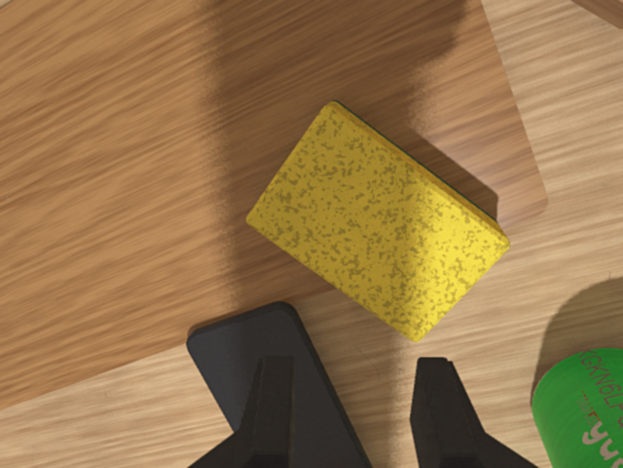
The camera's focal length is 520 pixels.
Compare the depth of the sponge at 377,223 and the phone at 316,395; which is closer to the camera?
(1) the sponge
(2) the phone
(1)
Give me the depth of the point at 615,281.
(1) 73 cm
(2) 16 cm
(3) 44 cm
(4) 27 cm
(4)
Could you check if the point at 490,183 is closer to the camera than 20 cm?
(1) No
(2) Yes
(1)
